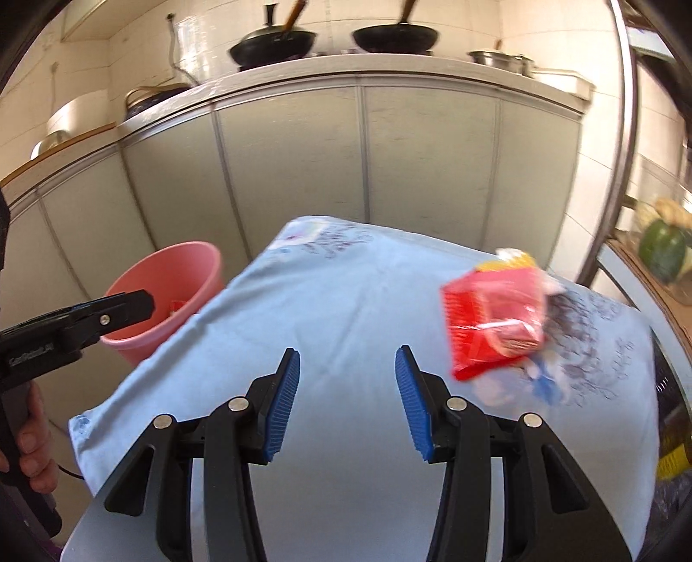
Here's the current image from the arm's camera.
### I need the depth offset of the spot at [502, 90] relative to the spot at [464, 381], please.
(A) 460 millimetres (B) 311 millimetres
B

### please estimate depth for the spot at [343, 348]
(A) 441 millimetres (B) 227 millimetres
B

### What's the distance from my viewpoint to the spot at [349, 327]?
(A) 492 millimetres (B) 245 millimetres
B

